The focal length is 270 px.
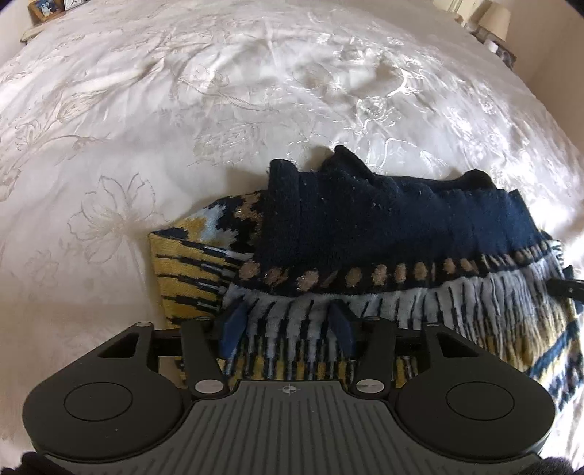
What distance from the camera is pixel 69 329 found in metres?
0.119

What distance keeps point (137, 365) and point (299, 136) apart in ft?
0.687

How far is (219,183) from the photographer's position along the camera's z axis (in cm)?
18.5

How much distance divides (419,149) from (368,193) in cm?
12.1

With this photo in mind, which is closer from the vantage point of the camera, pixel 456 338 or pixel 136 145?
pixel 456 338

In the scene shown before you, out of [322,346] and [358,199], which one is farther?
[358,199]

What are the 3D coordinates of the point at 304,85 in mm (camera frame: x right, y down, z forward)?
(19, -176, 267)

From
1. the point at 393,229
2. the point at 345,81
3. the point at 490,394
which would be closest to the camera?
the point at 490,394

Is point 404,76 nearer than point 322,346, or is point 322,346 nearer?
point 322,346

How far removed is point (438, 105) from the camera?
0.991 ft

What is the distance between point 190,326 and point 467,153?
0.331 m

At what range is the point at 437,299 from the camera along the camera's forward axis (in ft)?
0.486

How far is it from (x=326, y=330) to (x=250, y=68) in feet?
0.958

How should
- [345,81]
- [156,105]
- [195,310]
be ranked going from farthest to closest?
[345,81]
[156,105]
[195,310]

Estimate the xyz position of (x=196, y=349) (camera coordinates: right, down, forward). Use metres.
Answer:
(-0.029, 0.033, 0.078)

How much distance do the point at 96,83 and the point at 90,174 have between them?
0.180 meters

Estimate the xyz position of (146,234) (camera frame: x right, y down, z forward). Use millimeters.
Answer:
(-91, -6, 159)

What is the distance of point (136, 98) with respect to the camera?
22.6cm

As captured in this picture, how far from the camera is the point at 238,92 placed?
244 millimetres

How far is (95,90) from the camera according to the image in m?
0.228

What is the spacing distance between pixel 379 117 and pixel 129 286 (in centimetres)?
27.2

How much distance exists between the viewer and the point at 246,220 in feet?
0.517

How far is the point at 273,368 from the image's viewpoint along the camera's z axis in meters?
0.129
